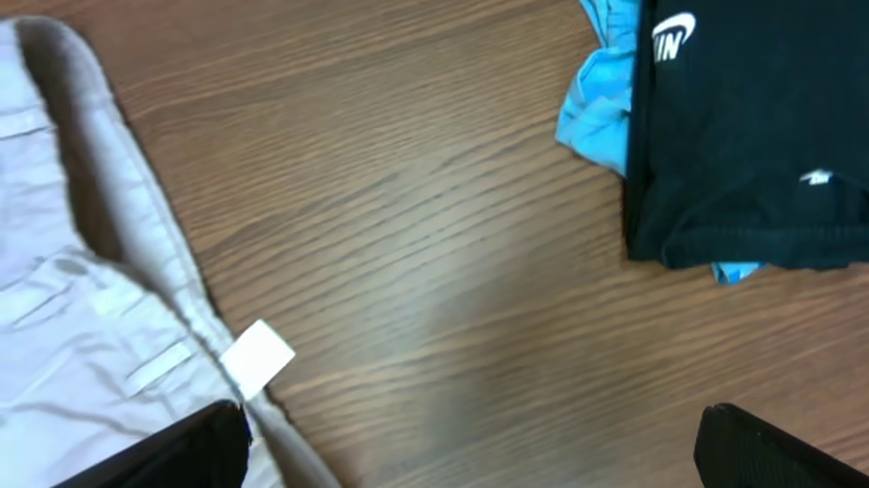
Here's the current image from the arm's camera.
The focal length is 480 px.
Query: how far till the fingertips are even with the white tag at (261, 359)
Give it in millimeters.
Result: Around 203 millimeters.
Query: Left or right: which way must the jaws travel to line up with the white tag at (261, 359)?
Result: Left.
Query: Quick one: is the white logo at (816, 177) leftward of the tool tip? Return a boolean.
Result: False
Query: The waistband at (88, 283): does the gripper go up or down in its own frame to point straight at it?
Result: Down.
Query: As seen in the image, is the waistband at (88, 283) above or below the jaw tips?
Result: Above.
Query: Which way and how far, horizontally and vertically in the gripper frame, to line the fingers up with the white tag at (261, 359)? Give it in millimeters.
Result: Left: 149 millimeters, down: 138 millimeters.
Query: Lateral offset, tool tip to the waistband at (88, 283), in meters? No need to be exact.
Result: Left: 0.25 meters.
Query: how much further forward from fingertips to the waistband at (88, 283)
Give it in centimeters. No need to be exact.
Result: Around 20 centimeters.
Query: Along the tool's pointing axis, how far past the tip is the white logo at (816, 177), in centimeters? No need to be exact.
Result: Around 19 centimeters.
